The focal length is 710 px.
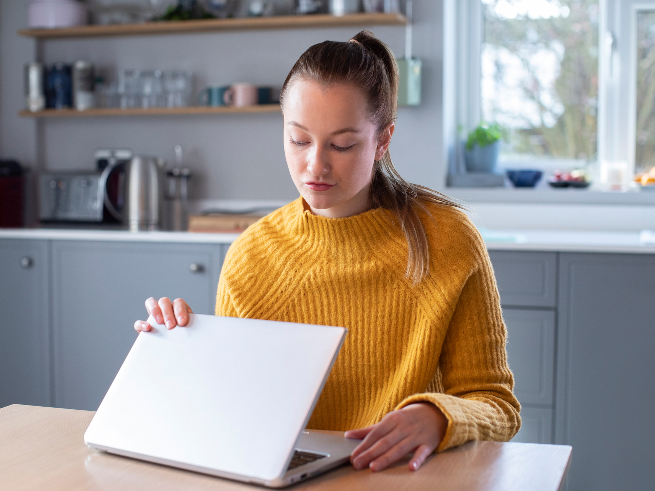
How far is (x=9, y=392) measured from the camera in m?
2.76

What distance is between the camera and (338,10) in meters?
2.71

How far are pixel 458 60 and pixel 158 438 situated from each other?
258 cm

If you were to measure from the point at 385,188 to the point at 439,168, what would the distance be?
1633mm

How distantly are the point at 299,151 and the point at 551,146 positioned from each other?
220 cm

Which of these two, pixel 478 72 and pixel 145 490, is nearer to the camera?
pixel 145 490

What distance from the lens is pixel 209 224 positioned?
8.89 feet

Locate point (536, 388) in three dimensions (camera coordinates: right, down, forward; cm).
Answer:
(66, 45, 225)

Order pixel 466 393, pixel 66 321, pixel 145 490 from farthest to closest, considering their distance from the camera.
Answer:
1. pixel 66 321
2. pixel 466 393
3. pixel 145 490

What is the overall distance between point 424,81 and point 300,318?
6.08ft

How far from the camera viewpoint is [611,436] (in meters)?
2.20

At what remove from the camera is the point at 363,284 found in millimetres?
1144

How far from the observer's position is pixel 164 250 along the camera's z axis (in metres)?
2.56

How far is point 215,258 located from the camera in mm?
2502

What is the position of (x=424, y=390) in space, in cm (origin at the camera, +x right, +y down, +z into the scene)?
(15, 23, 111)

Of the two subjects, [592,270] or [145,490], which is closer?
[145,490]

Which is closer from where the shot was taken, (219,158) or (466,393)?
(466,393)

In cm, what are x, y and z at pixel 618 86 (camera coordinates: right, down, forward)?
(116, -63, 285)

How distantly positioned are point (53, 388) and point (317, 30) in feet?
5.77

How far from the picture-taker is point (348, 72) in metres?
1.05

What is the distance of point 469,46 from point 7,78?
2.05m

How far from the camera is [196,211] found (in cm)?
309

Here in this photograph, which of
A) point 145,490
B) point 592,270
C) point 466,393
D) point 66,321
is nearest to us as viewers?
point 145,490
